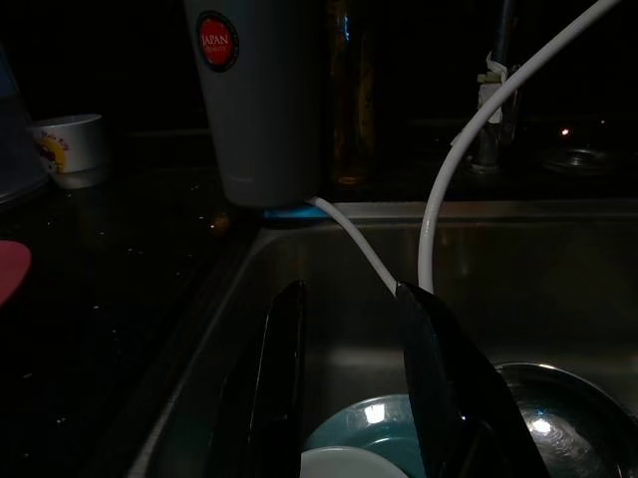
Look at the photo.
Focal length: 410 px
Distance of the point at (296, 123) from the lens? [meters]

Roughly 0.405 metres.

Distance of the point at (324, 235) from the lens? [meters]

Roughly 0.451 metres.

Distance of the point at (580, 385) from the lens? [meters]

Roughly 0.363 metres.

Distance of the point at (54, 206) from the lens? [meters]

Roughly 0.474 metres.

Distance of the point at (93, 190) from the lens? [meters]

Roughly 0.517 metres.

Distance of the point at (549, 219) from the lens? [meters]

Roughly 0.427 metres.

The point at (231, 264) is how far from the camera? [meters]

Roughly 0.376 metres.

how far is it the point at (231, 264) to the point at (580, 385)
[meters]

Roughly 0.337 metres.

